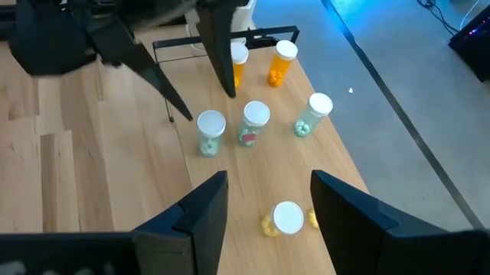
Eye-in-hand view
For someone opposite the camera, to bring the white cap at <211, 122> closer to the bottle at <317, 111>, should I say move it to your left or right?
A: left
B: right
A
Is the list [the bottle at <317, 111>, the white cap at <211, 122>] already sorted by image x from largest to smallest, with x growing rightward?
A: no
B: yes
B
